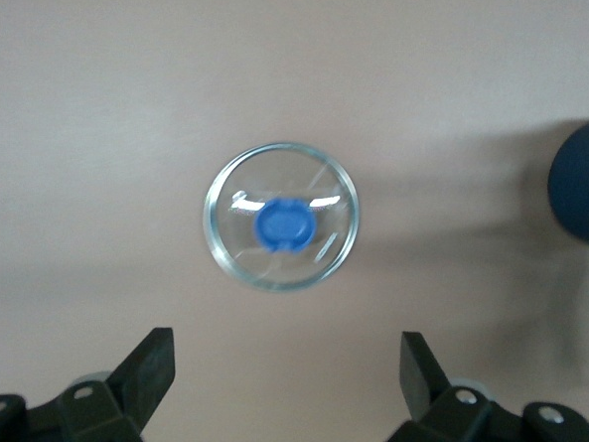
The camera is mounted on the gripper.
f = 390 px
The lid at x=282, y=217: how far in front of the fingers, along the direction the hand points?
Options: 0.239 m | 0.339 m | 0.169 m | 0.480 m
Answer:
0.239 m
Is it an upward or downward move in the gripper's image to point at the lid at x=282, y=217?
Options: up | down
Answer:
up
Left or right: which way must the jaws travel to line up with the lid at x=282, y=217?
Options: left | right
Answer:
left
